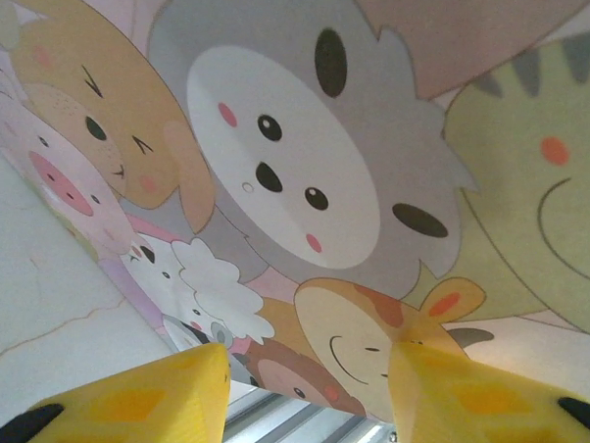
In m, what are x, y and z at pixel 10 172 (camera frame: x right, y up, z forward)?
(-0.118, 0.020, 0.160)

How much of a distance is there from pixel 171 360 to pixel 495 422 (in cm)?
6.2

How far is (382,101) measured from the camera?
2.23 inches

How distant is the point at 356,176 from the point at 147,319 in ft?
0.51

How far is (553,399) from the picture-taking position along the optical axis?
0.06 metres

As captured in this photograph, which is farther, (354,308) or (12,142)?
(12,142)

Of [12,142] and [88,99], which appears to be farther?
[12,142]

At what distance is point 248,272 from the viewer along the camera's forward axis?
0.370 ft

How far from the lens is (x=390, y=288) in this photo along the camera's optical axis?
0.268 feet

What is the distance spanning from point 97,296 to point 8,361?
0.128 ft

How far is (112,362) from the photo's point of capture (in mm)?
179

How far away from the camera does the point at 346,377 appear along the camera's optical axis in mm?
118

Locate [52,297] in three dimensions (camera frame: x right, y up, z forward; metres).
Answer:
(-0.103, -0.032, 0.165)

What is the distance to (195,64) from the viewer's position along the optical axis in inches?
2.81

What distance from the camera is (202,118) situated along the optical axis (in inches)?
3.17

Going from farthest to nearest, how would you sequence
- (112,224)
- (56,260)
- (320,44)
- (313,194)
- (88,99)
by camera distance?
(56,260) → (112,224) → (88,99) → (313,194) → (320,44)

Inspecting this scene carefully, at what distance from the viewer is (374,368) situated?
0.341 ft

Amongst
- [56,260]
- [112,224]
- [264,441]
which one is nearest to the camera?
[112,224]

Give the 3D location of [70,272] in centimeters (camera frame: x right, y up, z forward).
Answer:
(-9.9, -2.3, 17.1)

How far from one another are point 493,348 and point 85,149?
121 millimetres

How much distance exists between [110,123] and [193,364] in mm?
65

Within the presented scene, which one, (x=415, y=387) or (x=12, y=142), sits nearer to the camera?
(x=415, y=387)

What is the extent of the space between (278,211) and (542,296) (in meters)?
0.05
